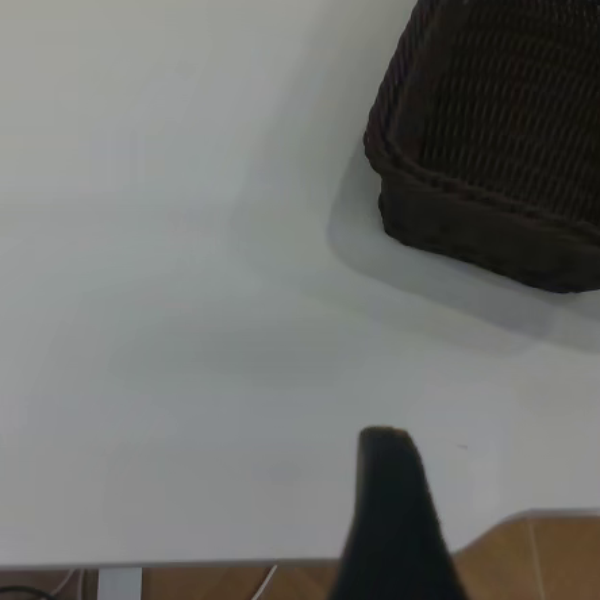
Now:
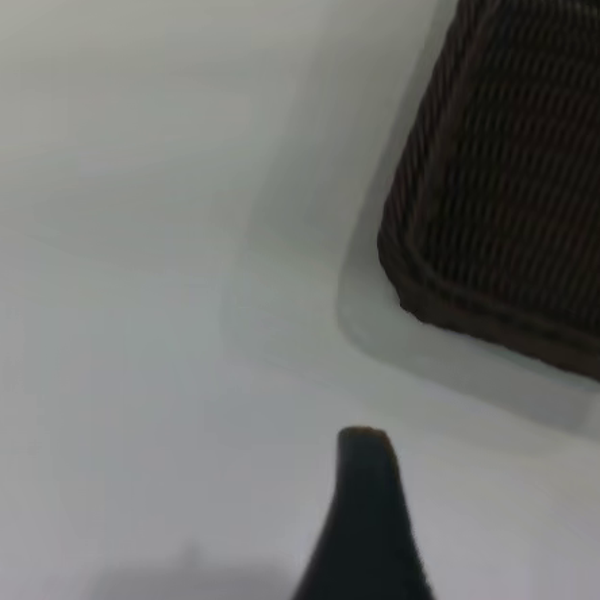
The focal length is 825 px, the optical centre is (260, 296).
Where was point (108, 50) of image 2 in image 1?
[138, 27]
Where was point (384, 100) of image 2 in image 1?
[374, 71]
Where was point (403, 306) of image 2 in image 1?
[388, 229]
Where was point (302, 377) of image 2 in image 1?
[299, 289]
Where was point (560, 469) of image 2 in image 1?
[527, 370]
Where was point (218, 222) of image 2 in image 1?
[228, 163]
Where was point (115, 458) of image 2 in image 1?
[132, 350]
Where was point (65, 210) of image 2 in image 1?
[96, 149]
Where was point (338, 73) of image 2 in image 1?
[334, 50]
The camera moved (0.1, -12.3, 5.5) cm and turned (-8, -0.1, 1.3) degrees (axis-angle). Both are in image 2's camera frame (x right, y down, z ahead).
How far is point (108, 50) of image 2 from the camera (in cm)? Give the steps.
Match in image 1: (138, 27)
Lens distortion: small
Without the rotation = (138, 27) rotated by (8, 0.1, -1.3) degrees = (125, -104)
Disparity in y = -104 − 50 = -154 px
Pixels from centre = -104 − 296 = -400 px
Depth = (focal length × move down − pixels from centre × move ahead) / disparity = (825 × (-12.3) − (-400) × 5.5) / (-154) = (-10147.5 − (-2200)) / (-154) = -7947.5 / (-154) = 51.6 cm
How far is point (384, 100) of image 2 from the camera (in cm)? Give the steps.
Match in image 1: (374, 71)
Lens distortion: small
Without the rotation = (374, 71) rotated by (8, 0.1, -1.3) degrees = (374, -61)
Disparity in y = -61 − 100 = -161 px
Pixels from centre = -61 − 296 = -357 px
Depth = (focal length × move down − pixels from centre × move ahead) / disparity = (825 × (-12.3) − (-357) × 5.5) / (-161) = (-10147.5 − (-1963.5)) / (-161) = -8184 / (-161) = 50.8 cm
